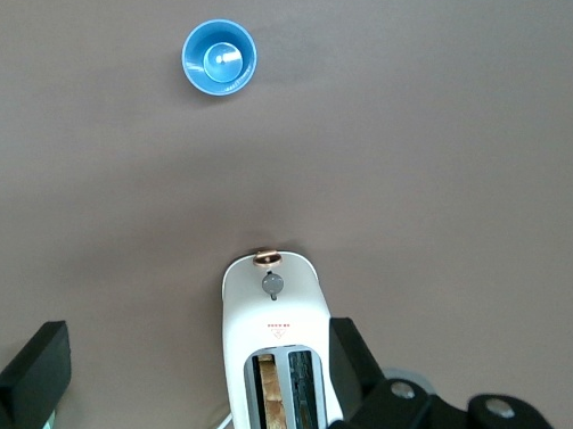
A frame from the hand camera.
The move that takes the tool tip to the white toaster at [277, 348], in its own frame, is 69 millimeters to the right, 183 millimeters down and 311 millimeters forward.
